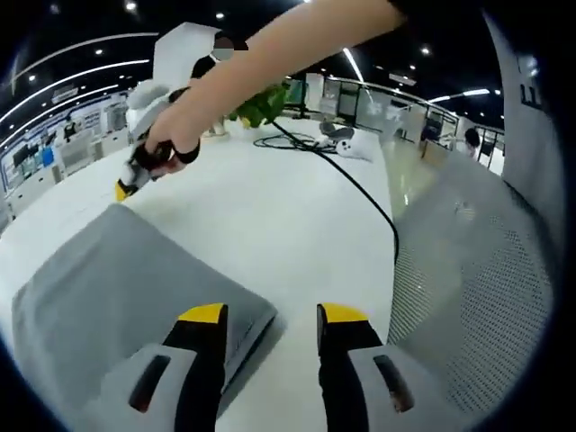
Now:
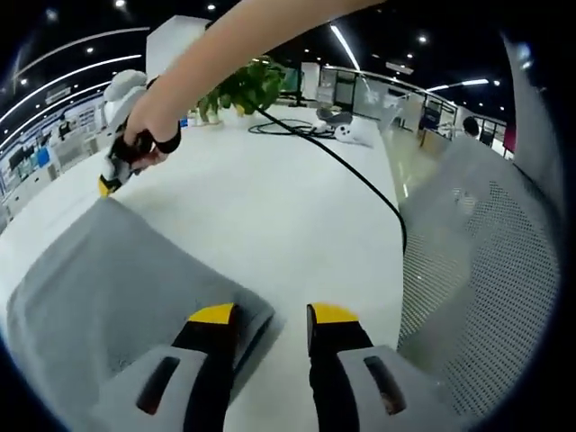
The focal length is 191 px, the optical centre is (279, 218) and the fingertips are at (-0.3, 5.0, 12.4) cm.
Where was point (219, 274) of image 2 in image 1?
[229, 279]
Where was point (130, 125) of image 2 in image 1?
[153, 134]
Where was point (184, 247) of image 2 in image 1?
[196, 254]
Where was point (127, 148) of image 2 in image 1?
[147, 155]
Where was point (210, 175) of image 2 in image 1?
[219, 187]
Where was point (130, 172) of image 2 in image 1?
[148, 178]
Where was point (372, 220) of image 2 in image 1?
[369, 231]
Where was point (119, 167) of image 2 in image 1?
[138, 173]
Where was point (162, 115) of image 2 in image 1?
[187, 127]
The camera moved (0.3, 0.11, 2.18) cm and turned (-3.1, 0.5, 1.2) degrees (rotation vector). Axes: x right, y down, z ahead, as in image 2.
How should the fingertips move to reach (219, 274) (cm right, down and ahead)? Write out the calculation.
Same point in image 1: (229, 279)
Lens distortion: small
With the camera's turn undone = (229, 279) rotated by (3.1, -0.5, -1.2) degrees = (229, 269)
Disparity in x = 229 - 219 = 10 px
Pixels from centre = 229 - 279 = -50 px
Depth = (focal length * move right - pixels from centre * move ahead) / disparity = (191 * 0.3 - (-50) * 2.18) / 10 = (57.3 - (-109)) / 10 = 166.3 / 10 = 16.6 cm
Right of the camera ≈ -5.7 cm
Down from the camera ≈ 5.3 cm
From the fingertips = (right, down, depth) - fingertips = (-5.7, 5.3, 16.6) - (-0.3, 5.0, 12.4) = (-5.4, 0.3, 4.2) cm
Is that point where the fingertips would close? no
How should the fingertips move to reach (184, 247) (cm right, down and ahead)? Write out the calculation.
Same point in image 1: (196, 254)
Lens distortion: too large to triangulate
Depth ≈ 17.9 cm
Right of the camera ≈ -9.8 cm
Down from the camera ≈ 3.1 cm
From the fingertips = (right, down, depth) - fingertips = (-9.8, 3.1, 17.9) - (-0.3, 5.0, 12.4) = (-9.5, -1.9, 5.5) cm
Is that point where the fingertips would close? no
